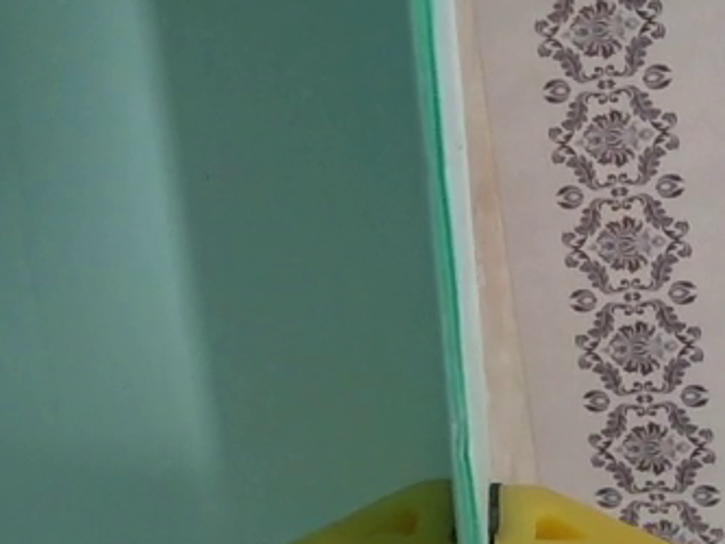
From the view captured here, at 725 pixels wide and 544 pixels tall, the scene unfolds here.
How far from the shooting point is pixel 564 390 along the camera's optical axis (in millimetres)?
494

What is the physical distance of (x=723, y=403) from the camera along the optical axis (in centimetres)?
46.0

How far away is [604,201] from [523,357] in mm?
104

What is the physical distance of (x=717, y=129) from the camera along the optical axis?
432mm

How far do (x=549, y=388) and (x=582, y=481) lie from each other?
0.059 m

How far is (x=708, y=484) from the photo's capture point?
1.550 feet

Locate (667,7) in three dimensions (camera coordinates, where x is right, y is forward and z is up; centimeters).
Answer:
(16.1, 43.0, 14.0)

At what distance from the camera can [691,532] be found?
1.582ft

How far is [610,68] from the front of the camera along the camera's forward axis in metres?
0.448

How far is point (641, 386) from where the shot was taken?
0.476 metres

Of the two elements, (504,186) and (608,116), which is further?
(504,186)

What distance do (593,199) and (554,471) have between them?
0.164 meters

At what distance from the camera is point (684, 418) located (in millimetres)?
471

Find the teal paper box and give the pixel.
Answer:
[107,155]

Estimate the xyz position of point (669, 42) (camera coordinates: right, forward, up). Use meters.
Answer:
(0.163, 0.433, 0.122)

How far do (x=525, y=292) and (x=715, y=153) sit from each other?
132mm
